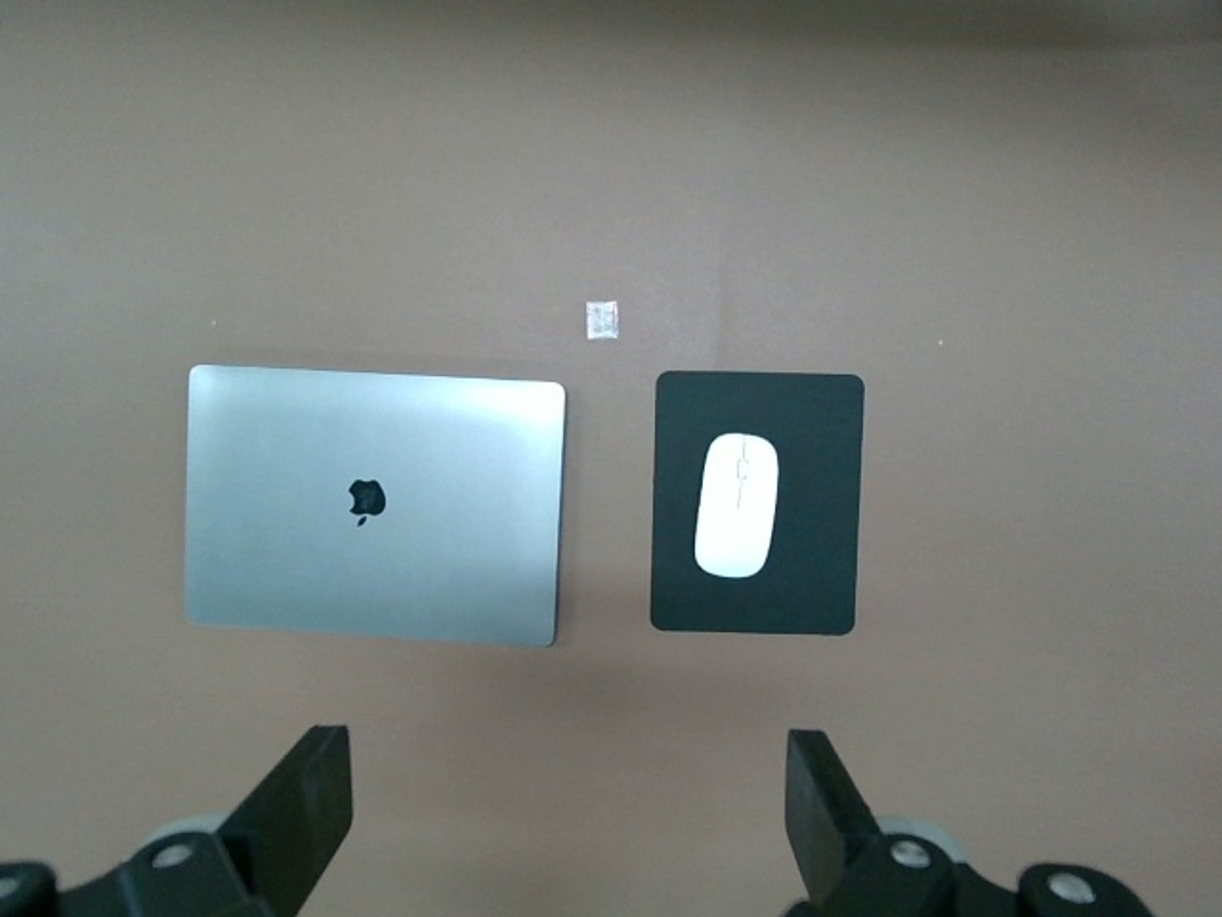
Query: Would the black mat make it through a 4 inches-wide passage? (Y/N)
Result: N
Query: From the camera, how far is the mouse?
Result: Roughly 23.1 inches from the viewpoint.
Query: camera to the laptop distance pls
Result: Around 23.2 inches.
